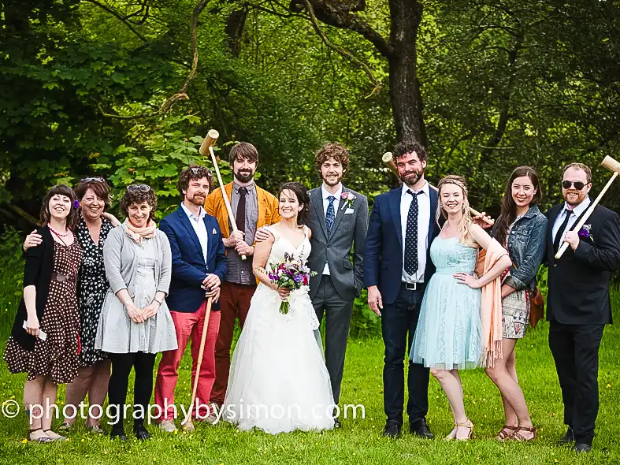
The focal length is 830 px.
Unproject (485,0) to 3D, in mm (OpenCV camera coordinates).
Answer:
(2835, -3744, 13392)

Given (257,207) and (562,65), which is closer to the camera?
(257,207)

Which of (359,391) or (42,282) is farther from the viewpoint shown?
(359,391)

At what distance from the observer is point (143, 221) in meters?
6.10

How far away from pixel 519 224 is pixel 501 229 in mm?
152

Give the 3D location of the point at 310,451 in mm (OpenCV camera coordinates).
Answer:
(6, 1513, 5746)

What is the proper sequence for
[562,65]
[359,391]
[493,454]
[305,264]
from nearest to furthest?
[493,454] < [305,264] < [359,391] < [562,65]

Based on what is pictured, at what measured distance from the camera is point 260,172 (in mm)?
13683

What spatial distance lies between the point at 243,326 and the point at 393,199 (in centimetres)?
163

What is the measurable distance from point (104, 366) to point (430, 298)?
2.53 meters

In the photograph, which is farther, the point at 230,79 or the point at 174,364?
the point at 230,79

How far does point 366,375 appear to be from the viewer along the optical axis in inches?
350

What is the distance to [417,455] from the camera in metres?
5.61

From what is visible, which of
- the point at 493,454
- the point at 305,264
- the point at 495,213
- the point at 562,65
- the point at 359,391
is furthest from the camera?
the point at 495,213

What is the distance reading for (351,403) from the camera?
7.67m

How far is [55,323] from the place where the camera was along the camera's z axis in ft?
19.5

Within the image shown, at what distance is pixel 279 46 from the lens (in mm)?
16908

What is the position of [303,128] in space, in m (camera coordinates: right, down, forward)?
(-0.10, -1.71, 13.73)

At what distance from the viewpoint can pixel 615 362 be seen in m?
9.27

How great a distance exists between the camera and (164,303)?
6.18 m

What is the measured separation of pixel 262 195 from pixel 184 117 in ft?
12.4

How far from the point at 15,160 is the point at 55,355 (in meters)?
5.99

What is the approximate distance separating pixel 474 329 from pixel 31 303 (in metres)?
3.17
